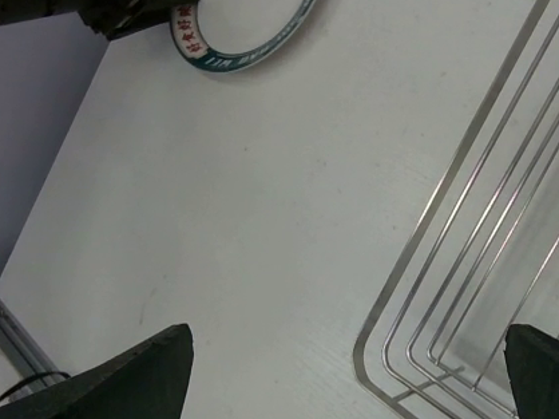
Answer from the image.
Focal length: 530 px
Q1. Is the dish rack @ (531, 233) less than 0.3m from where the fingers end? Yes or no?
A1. Yes

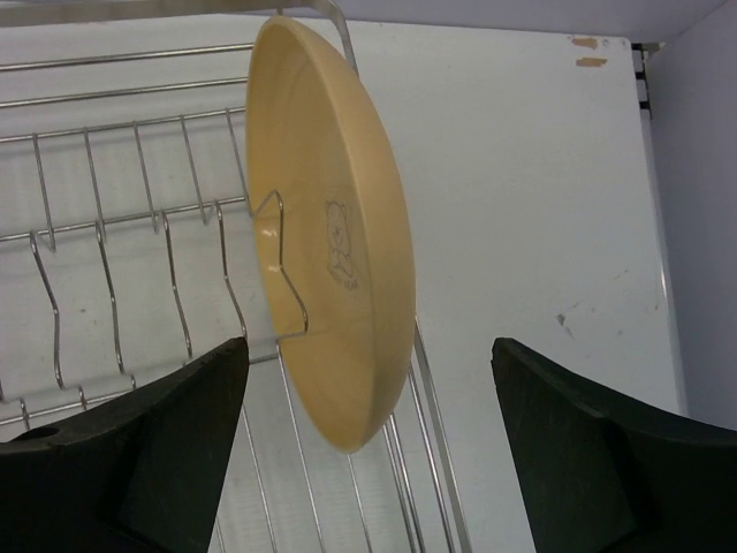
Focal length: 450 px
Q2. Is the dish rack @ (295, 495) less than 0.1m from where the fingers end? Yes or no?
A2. No

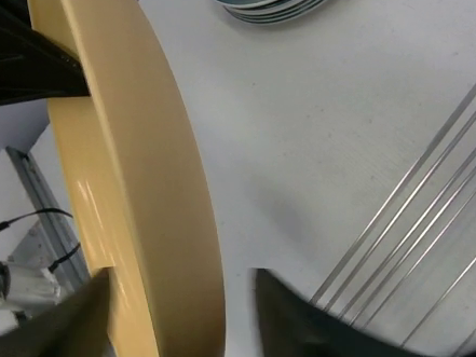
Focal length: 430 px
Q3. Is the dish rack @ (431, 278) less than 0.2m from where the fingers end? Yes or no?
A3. No

